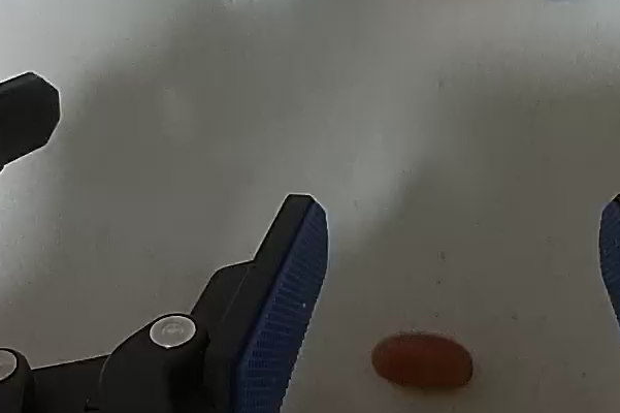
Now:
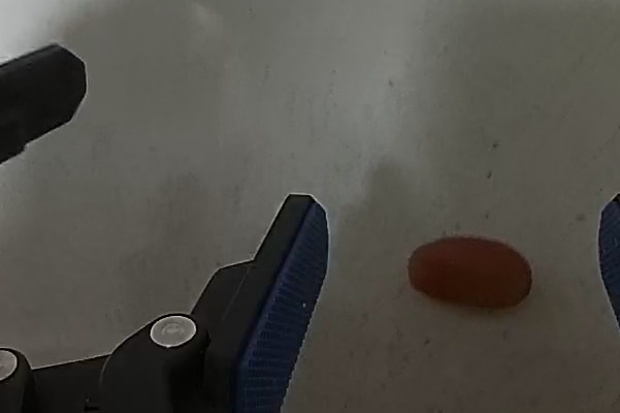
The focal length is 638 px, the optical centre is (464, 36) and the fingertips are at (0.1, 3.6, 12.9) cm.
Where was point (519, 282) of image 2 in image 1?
[464, 371]
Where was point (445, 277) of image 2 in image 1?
[401, 365]
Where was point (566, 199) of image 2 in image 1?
[505, 300]
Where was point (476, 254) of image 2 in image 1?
[428, 347]
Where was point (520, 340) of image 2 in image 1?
out of view
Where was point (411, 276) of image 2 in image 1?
[373, 362]
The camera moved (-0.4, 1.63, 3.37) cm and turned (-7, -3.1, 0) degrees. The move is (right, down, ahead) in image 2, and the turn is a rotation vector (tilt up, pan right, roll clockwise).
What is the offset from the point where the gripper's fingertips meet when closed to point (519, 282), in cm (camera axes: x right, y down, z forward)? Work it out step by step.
In image 1: (464, 371)
Lens distortion: too large to triangulate
Depth by eye ≈ 14.5 cm
Right of the camera ≈ 1.3 cm
Down from the camera ≈ 5.9 cm
From the fingertips = (right, down, depth) - fingertips = (1.3, 5.9, 14.5) - (0.1, 3.6, 12.9) = (1.2, 2.3, 1.6) cm
If I closed now, would that point be between the fingertips? no
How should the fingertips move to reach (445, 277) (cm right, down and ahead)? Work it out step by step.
In image 1: (401, 365)
Lens distortion: too large to triangulate
Depth by eye ≈ 14.7 cm
Right of the camera ≈ -0.5 cm
Down from the camera ≈ 5.8 cm
From the fingertips = (right, down, depth) - fingertips = (-0.5, 5.8, 14.7) - (0.1, 3.6, 12.9) = (-0.6, 2.2, 1.8) cm
If I closed now, would that point be between the fingertips? no
